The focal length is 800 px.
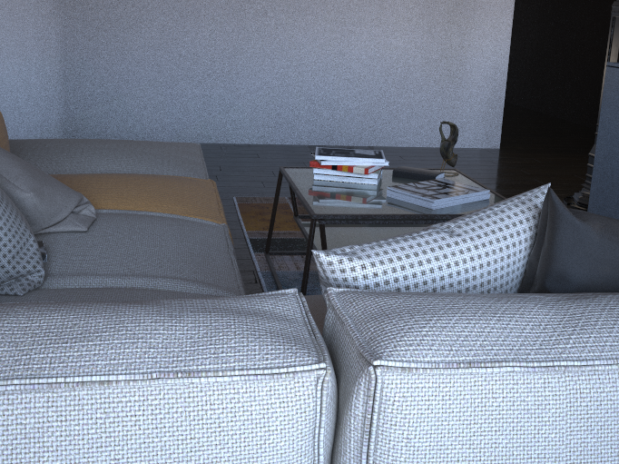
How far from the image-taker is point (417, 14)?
19.9ft

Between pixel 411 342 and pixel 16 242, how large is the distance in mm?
1131

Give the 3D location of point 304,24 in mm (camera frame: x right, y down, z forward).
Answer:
(-37, -1547, 5926)

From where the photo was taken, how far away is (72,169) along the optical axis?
3.21 metres

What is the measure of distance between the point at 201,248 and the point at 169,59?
12.8 ft

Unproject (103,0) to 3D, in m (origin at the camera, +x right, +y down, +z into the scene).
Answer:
(-1.46, -1.64, 5.64)

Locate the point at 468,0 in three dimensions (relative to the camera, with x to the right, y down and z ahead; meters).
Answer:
(1.22, -1.78, 6.09)

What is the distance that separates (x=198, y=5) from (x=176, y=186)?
324 centimetres

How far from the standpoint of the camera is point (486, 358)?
1.01 m

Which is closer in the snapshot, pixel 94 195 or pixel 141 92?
pixel 94 195

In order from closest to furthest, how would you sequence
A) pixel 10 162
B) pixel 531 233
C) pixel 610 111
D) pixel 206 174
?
1. pixel 531 233
2. pixel 10 162
3. pixel 206 174
4. pixel 610 111

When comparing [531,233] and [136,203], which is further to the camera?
[136,203]

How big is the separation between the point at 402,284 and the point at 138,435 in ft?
1.62

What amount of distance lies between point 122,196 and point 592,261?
1719 millimetres

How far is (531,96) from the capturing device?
30.3ft

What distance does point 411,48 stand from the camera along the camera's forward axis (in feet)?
20.1

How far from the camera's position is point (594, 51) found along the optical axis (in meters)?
7.84

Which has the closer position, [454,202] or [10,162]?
[10,162]

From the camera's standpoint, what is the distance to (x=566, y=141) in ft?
23.0

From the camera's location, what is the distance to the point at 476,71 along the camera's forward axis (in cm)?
625

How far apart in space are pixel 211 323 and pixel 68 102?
16.9 ft

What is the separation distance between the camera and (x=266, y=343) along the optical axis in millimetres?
984

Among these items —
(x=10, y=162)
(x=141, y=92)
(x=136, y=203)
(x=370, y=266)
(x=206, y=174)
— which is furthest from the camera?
(x=141, y=92)
